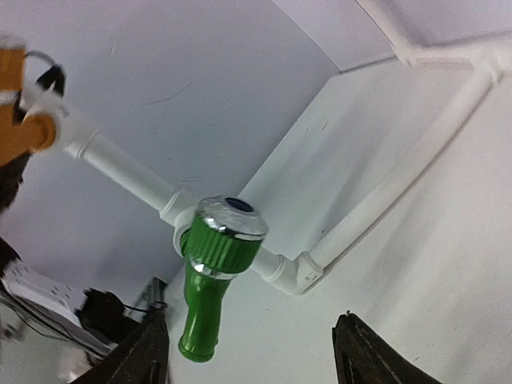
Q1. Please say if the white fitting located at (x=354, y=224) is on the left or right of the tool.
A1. right

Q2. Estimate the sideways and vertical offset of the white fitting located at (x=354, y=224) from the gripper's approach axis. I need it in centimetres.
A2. 10.4 right / 5.9 down

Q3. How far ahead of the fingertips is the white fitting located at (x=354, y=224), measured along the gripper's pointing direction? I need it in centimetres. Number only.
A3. 16.1

